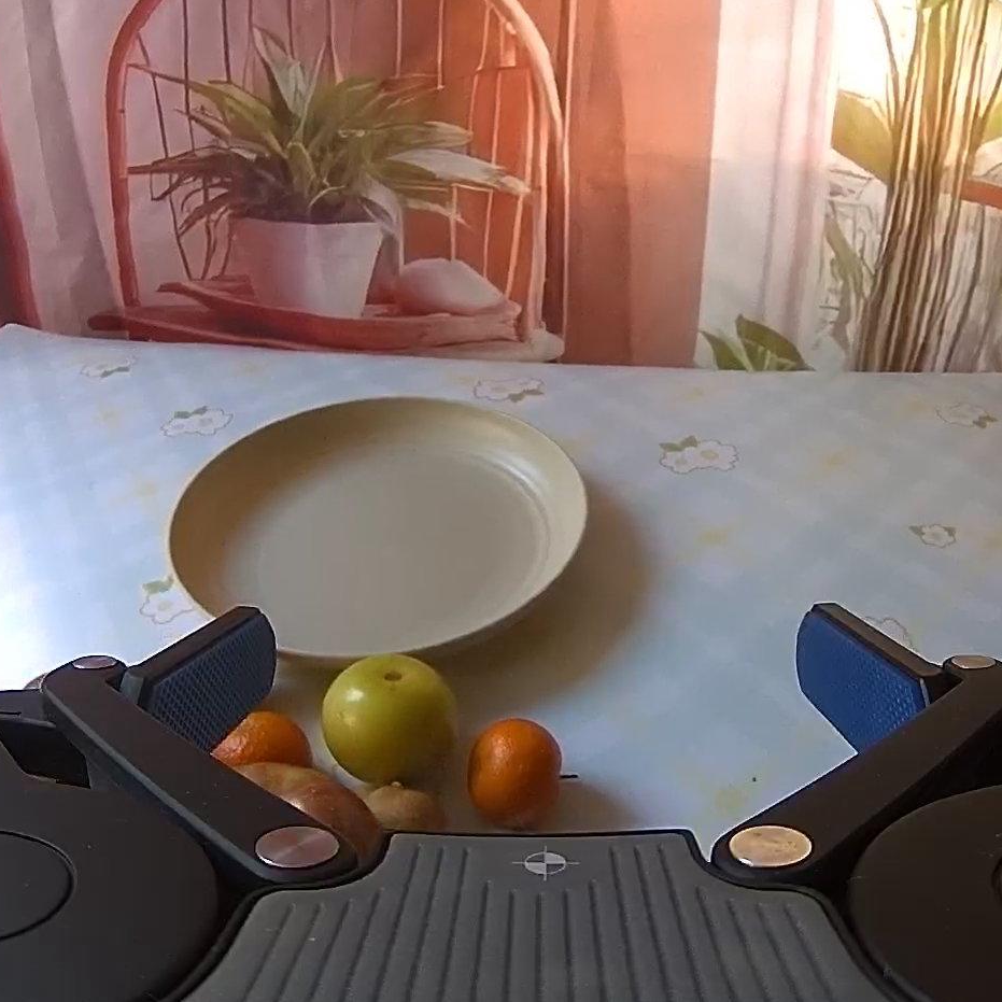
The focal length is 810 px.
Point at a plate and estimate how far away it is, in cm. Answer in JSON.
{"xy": [371, 523], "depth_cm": 38.5}
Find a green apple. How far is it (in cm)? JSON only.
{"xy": [390, 717], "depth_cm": 24.4}
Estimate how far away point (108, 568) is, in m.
0.356
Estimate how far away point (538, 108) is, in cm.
56.5
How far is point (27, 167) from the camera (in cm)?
62.6
